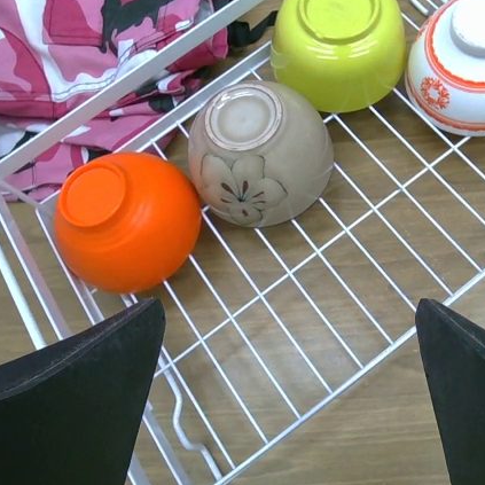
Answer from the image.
line length the tan bowl at pixel (261, 151) to the orange bowl at pixel (127, 220) (metres):
0.101
line length the dish rack at pixel (397, 249) to the white bowl at pixel (483, 60) (metres):
0.150
the tan bowl at pixel (261, 151) measured width (metres):
0.101
estimated depth of the orange bowl at pixel (127, 220) (metres):
0.299
distance from camera to the white bowl at pixel (483, 60) (metres):
0.300
depth of the green bowl at pixel (339, 37) (metres):
0.316
camera range to the tan bowl at pixel (261, 151) (metres):
0.292
